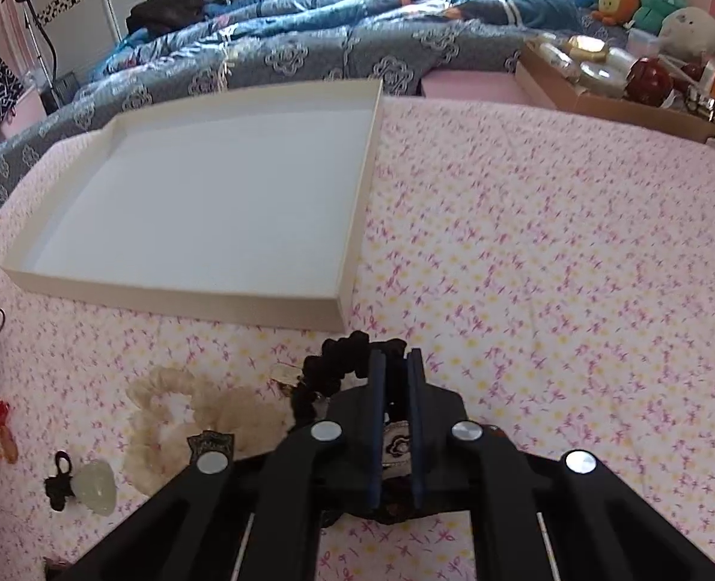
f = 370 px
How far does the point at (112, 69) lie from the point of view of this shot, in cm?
129.5 centimetres.
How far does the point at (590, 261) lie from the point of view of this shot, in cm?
20.5 centimetres.
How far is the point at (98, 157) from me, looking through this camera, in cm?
33.3 centimetres.
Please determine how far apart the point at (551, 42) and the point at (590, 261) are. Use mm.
460 millimetres.
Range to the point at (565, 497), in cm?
5.9 centimetres.
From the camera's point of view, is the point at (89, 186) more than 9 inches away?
Yes.
